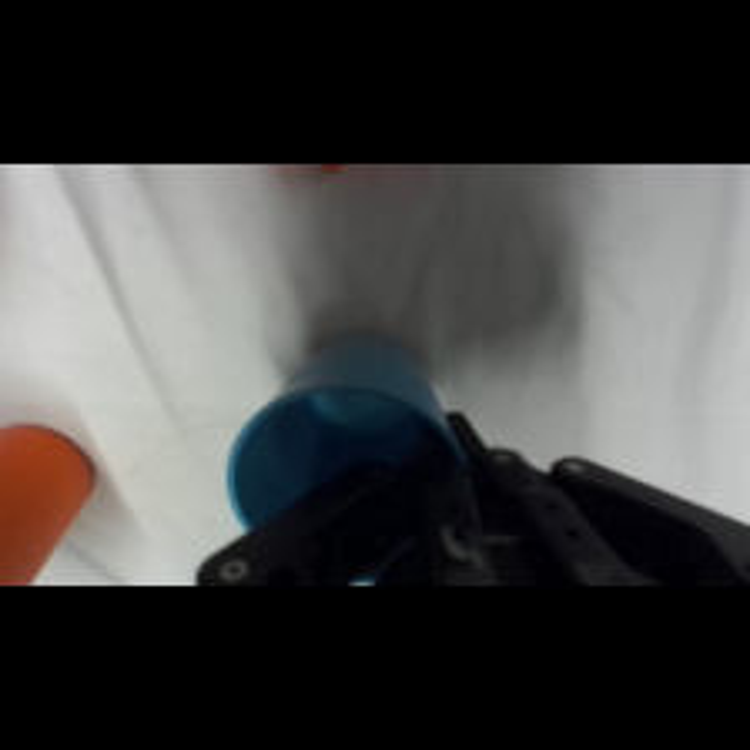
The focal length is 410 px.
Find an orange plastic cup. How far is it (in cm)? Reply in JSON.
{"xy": [38, 500], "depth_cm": 18.4}
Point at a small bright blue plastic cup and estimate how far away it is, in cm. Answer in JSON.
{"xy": [336, 440], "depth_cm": 19.5}
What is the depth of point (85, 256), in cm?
18.1
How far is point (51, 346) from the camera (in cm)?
19.6
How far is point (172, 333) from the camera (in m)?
0.194
